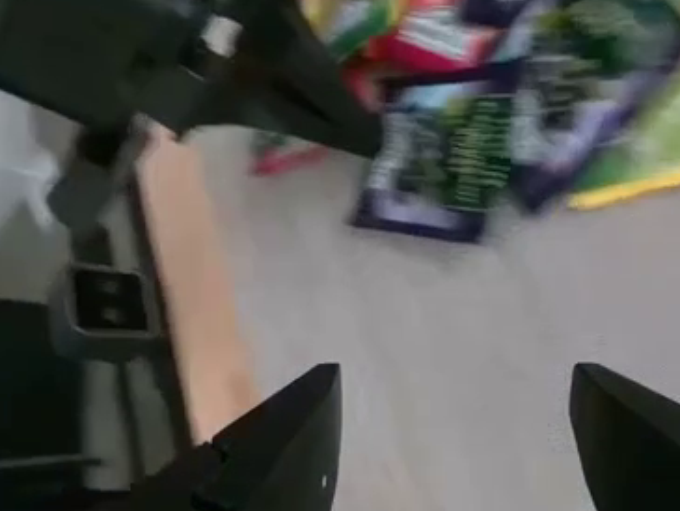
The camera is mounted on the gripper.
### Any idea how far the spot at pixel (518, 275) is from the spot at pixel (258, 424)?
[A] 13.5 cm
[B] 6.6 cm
[A]

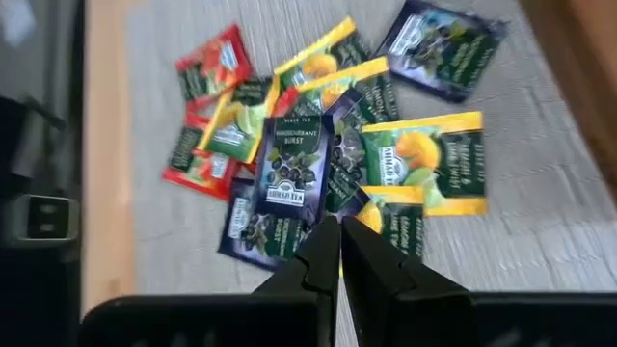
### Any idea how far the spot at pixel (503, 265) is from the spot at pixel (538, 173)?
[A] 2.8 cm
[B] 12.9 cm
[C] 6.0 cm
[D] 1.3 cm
[C]

